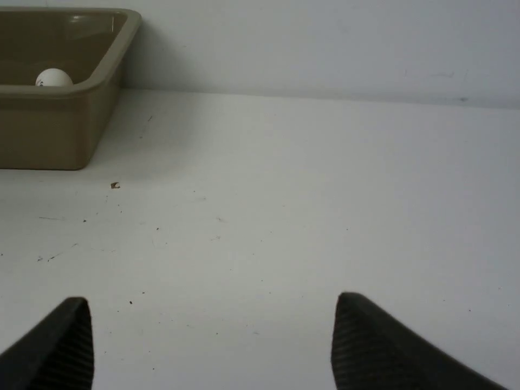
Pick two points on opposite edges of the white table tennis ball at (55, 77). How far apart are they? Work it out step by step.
Actual span ≈ 3.4 cm
Endpoints: (37, 77), (69, 77)
Span in the image = 69 - 37 = 32 px
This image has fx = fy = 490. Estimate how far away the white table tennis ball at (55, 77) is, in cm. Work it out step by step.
Depth = focal length * actual span / span in the image = 490 * 3.4 / 32 = 52.1 cm
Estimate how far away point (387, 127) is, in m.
0.50
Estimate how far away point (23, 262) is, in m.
0.35
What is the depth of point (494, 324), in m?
0.30
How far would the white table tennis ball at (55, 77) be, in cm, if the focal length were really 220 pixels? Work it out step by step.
Depth = focal length * actual span / span in the image = 220 * 3.4 / 32 = 23.4 cm
